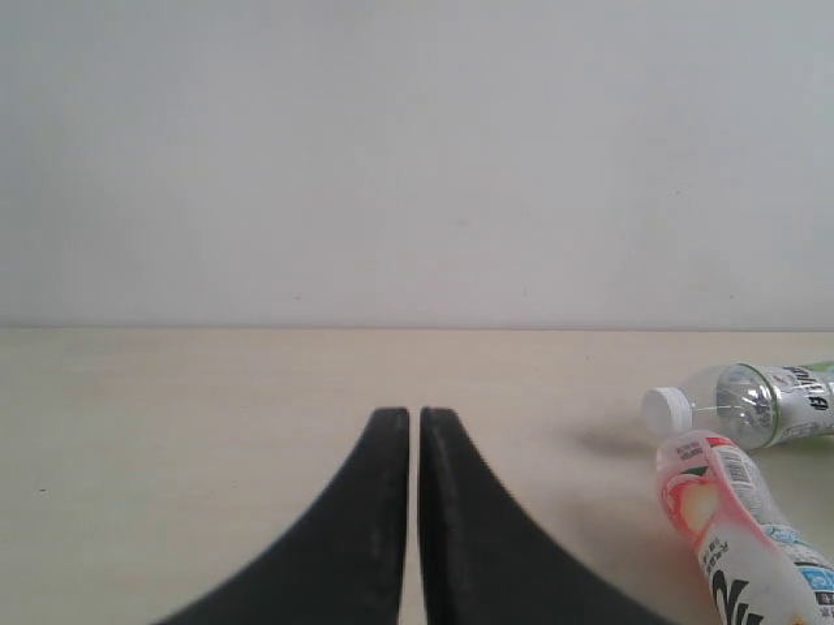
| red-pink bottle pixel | <736, 527> |
